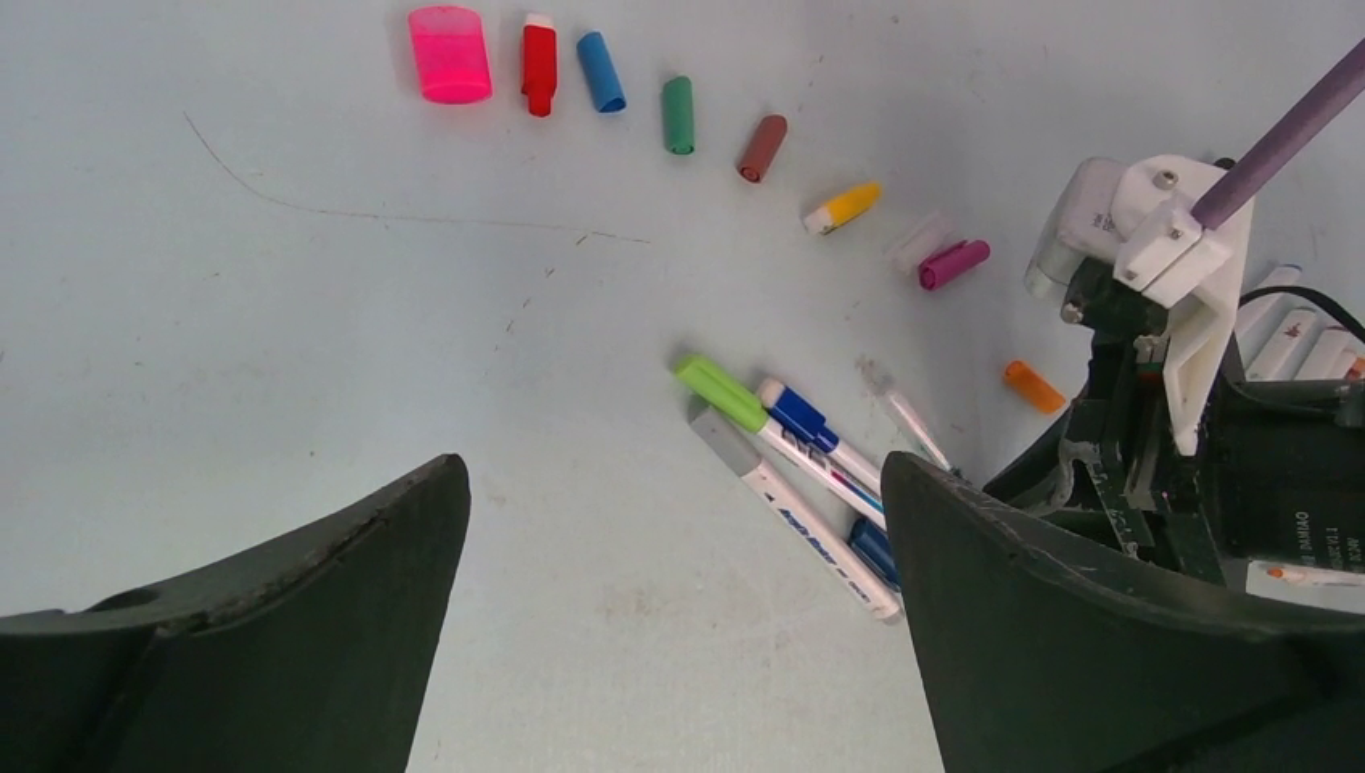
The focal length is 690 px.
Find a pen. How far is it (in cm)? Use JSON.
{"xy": [736, 451], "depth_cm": 27.8}
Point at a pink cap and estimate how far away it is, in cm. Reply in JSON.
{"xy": [433, 41], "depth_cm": 25.6}
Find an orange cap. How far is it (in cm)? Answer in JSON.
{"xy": [1026, 382], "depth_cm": 33.7}
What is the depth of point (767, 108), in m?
0.318
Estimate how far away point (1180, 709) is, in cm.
6.1
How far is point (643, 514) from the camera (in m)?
0.266
